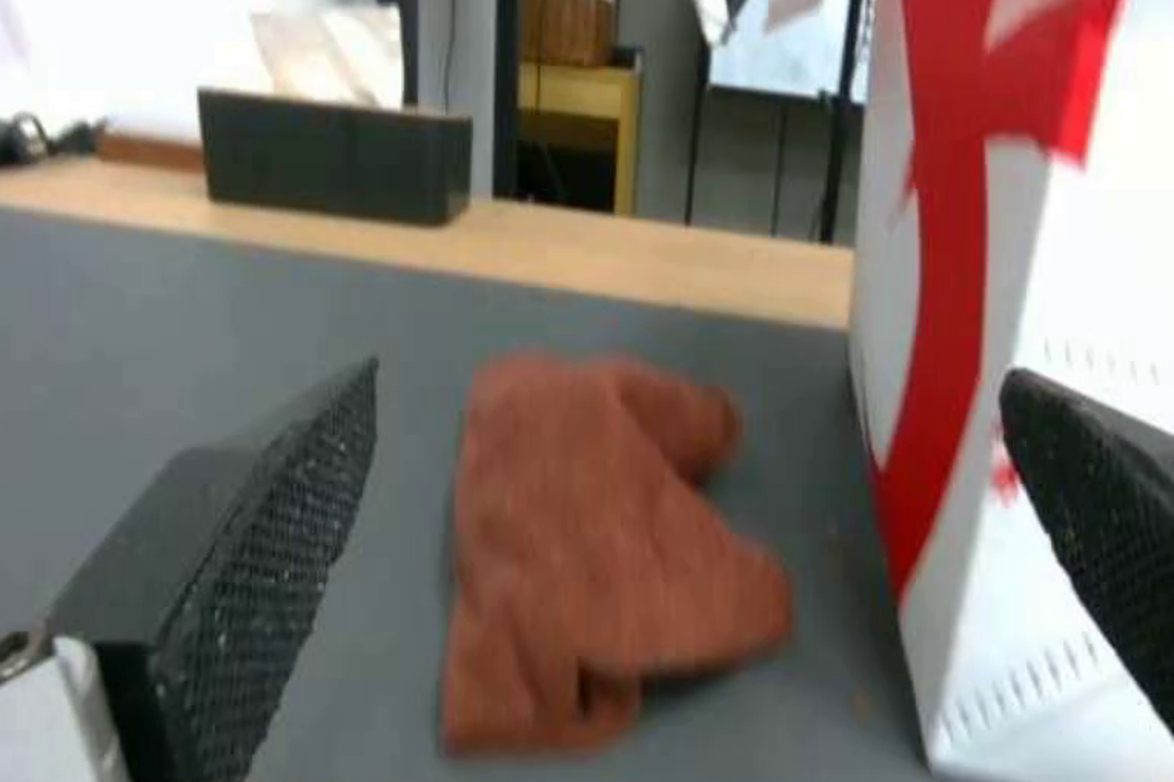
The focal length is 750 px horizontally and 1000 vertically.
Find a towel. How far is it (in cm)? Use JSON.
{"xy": [592, 549], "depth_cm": 21.7}
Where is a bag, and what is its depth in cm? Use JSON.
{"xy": [1111, 212], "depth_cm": 17.5}
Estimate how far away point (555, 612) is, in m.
0.20
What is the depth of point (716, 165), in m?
2.58
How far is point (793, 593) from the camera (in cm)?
27.7
